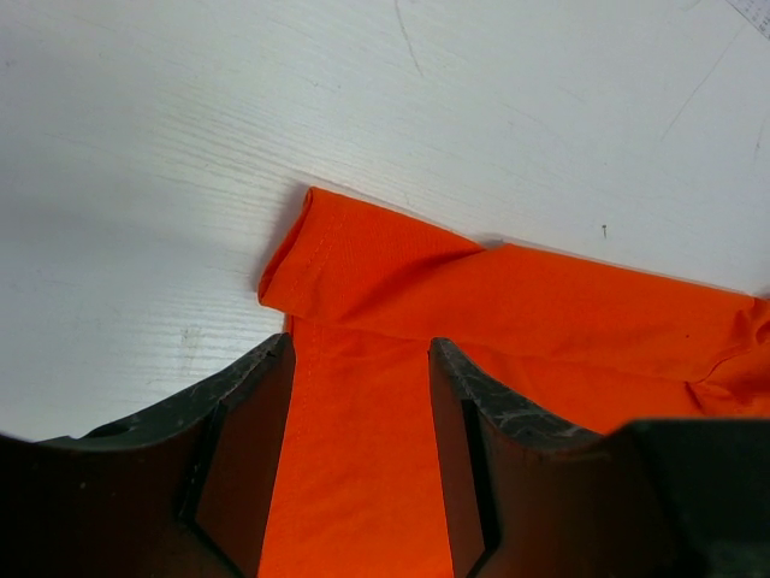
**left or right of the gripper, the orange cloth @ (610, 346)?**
right

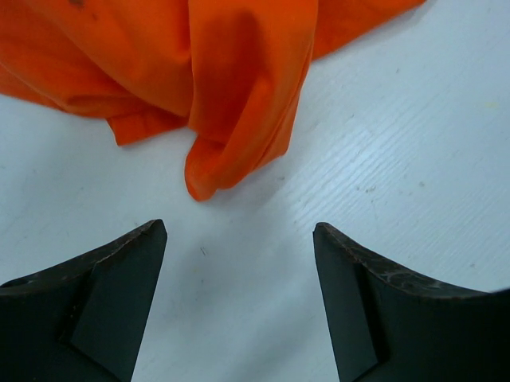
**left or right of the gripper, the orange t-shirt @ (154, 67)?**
left

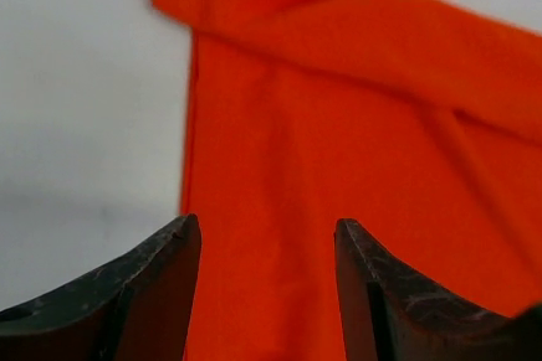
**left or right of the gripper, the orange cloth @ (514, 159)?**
right

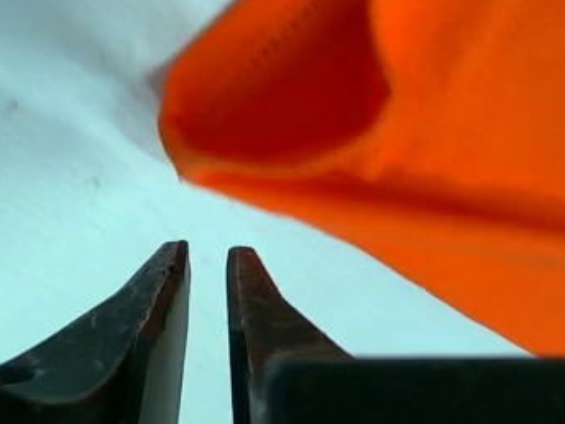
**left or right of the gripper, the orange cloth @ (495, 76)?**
right

